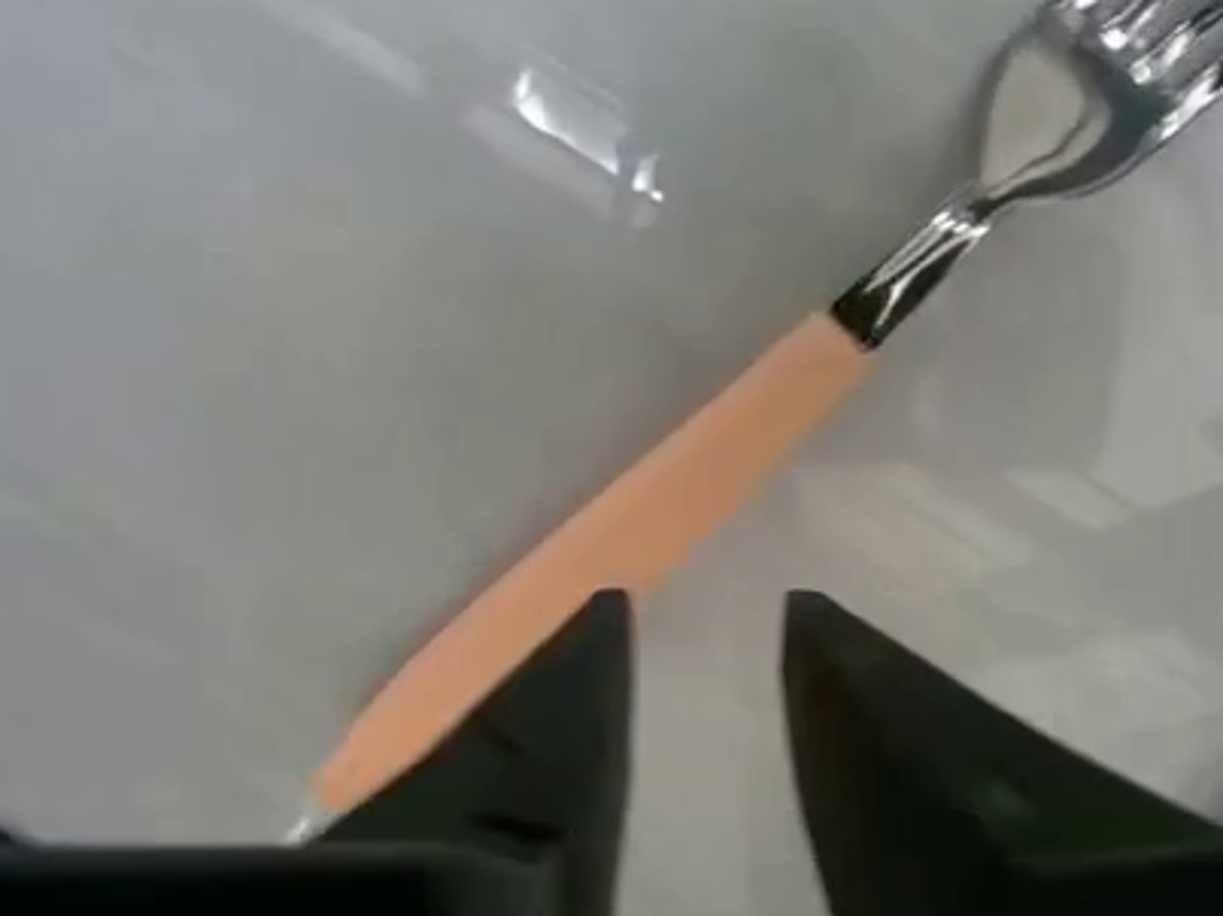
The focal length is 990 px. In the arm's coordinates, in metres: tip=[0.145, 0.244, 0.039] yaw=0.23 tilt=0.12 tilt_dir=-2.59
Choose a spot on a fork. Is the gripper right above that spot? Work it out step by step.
Fork: pixel (702, 483)
Going straight down, the gripper lands at: (738, 489)
Gap right in the image: about -0.005 m
Gap up in the image: about 0.000 m
Image right, in the arm's axes = (cos(yaw), sin(yaw)) = (cos(0.23), sin(0.23)) = (0.974, 0.228)
Image up, in the arm's axes = (-sin(yaw), cos(yaw)) = (-0.228, 0.974)
Move = gap right * image right + gap up * image up = -0.005 * (0.974, 0.228) + 0.000 * (-0.228, 0.974) = (-0.005, -0.001) m
New position = tip + move = (0.145, 0.244) + (-0.005, -0.001) = (0.140, 0.243) m
Length of the move = sqrt((-0.005)^2 + (-0.001)^2) = 0.005 m
Lined up (within 0.02 m)? 0.005 < 0.02, so yes
